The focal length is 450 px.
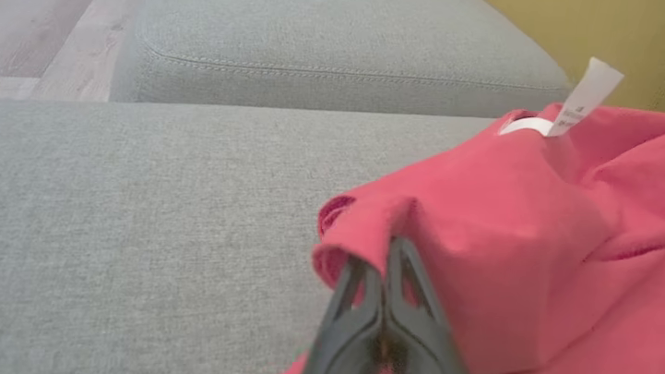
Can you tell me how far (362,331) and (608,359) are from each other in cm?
13.6

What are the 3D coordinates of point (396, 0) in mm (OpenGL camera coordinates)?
(83, 241, -590)

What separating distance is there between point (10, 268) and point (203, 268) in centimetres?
6.7

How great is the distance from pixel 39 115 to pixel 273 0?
32.5cm

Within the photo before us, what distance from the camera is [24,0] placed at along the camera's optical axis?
139.3 centimetres

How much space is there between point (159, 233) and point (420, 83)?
0.372 meters

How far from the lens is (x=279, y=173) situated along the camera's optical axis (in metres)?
0.242

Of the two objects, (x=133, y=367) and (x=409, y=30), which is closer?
(x=133, y=367)

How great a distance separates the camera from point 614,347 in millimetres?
162

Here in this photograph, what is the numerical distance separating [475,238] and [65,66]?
121.7cm

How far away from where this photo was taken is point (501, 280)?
0.394ft

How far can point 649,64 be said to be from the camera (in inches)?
20.57

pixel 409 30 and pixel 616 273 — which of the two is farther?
pixel 409 30

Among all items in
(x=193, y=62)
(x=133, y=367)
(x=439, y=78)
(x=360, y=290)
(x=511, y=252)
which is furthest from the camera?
(x=439, y=78)

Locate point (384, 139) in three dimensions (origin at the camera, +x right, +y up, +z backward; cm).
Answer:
(3.3, 3.0, -28.8)

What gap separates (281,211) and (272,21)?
0.342 metres

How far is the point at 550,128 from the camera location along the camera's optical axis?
181 millimetres

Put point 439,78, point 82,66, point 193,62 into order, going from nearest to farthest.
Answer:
1. point 193,62
2. point 439,78
3. point 82,66

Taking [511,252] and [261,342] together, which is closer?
[511,252]

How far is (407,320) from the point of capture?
3.04 inches

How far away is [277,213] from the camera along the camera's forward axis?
0.694ft

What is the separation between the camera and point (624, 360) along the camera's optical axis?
15.7cm

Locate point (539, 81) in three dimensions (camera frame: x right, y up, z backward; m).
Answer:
(0.258, 0.132, -0.546)
